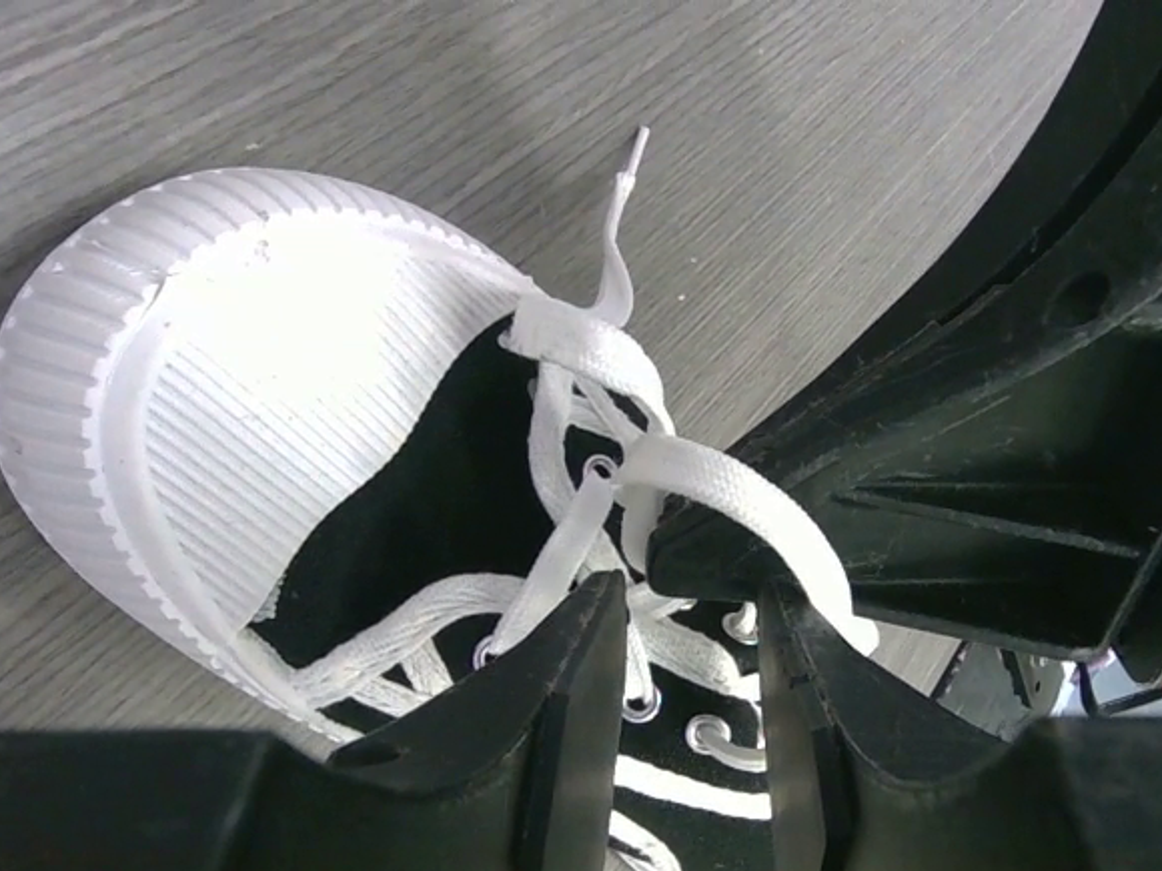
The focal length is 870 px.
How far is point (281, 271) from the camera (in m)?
0.128
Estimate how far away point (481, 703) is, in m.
0.088
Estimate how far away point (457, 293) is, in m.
0.150
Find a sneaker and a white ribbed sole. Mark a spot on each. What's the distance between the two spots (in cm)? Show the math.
Sneaker: pixel (339, 445), depth ≈ 13.7 cm
White ribbed sole: pixel (105, 421), depth ≈ 11.5 cm
Offset in the image plane ≈ 2.3 cm
Depth offset = 13.7 - 11.5 = 2.2 cm
Straight-line distance = sqrt(offset in the image plane^2 + depth offset^2) = sqrt(2.3^2 + 2.2^2) = 3.2 cm
